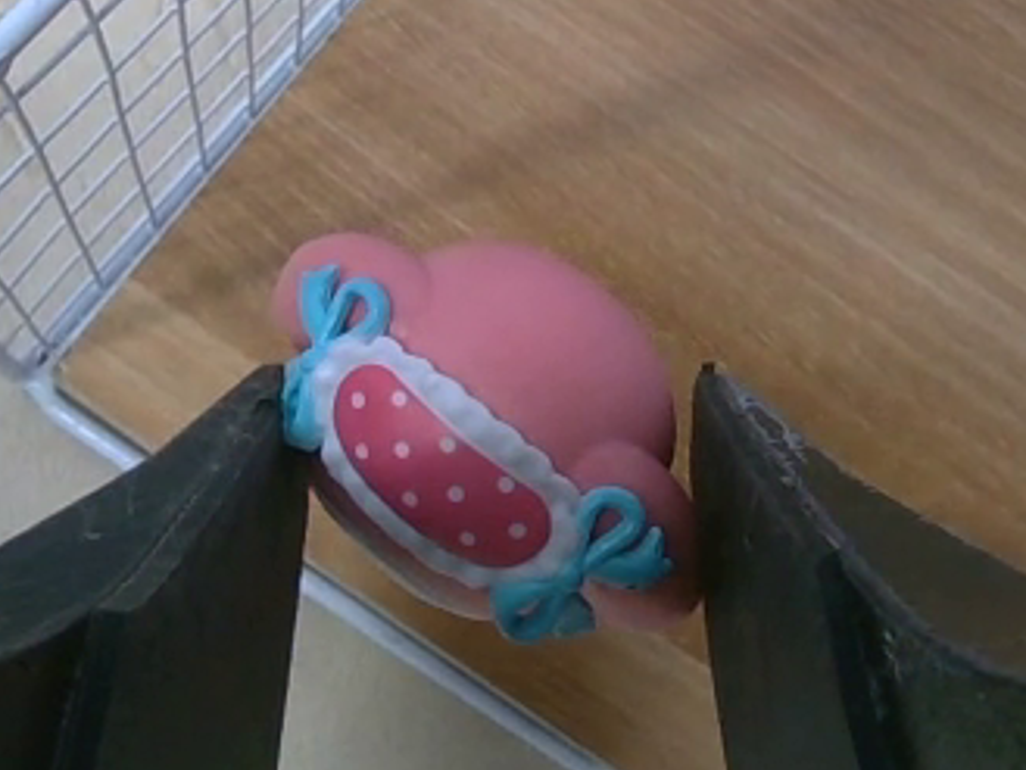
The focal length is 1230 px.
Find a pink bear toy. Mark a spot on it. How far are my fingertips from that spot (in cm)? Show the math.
Where the fingertips would meet: at (502, 400), depth ≈ 14.9 cm
Pink bear toy: at (472, 391), depth ≈ 11.8 cm
Forward = object depth − fingertip depth = 11.8 − 14.9 = -3.1 cm
Right of the fingertips ≈ -0.3 cm
Down from the fingertips ≈ -0.5 cm
Distance = √(forward² + right² + down²) = √((-3.1)² + (-0.3)² + (-0.5)²) = 3.2 cm
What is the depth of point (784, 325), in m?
0.206
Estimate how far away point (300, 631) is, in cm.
19.1
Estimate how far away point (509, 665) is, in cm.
18.5
